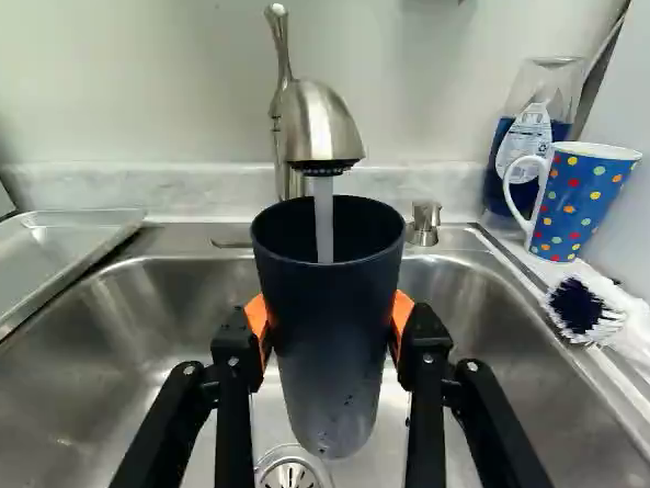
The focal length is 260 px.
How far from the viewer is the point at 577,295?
9.12 inches

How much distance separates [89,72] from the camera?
393 mm

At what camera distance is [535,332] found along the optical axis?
259 millimetres

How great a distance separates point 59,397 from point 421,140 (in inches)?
23.38

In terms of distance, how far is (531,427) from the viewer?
0.25 metres

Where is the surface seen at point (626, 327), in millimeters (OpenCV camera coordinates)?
(275, 76, 226)

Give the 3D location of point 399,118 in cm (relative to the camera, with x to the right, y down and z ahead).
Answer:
(12.0, -20.1, 42.4)

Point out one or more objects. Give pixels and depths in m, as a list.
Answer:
- faucet [320, 127]: 0.149 m
- sink [133, 315]: 0.377 m
- drain strainer [293, 481]: 0.324 m

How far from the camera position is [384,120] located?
16.74 inches

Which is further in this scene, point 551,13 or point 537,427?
point 551,13

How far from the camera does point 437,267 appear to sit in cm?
36.4

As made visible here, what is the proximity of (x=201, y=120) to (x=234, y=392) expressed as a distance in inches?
17.36

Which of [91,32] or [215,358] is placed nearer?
[215,358]

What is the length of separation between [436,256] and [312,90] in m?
0.28

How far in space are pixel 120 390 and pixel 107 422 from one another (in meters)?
0.04

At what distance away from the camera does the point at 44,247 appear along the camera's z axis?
15.43 inches

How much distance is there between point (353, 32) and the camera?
369mm

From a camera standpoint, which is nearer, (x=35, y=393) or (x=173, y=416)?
(x=173, y=416)
